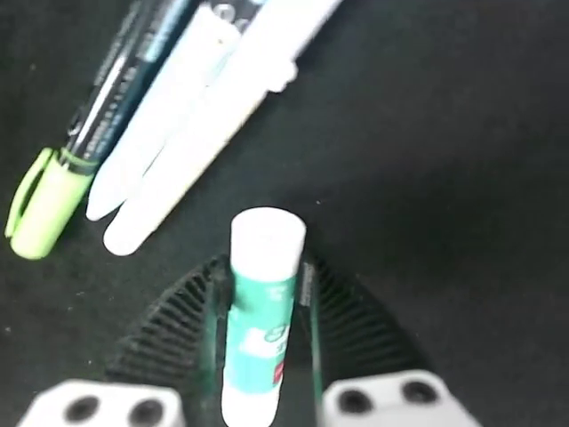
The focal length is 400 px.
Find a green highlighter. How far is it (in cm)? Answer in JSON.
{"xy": [49, 197], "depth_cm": 12.4}
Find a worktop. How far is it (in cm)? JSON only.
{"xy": [444, 178], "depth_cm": 12.1}
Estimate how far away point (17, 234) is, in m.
0.13
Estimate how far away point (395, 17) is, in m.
0.10
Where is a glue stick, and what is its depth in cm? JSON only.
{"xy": [262, 294], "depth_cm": 12.1}
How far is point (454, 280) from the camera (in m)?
0.14
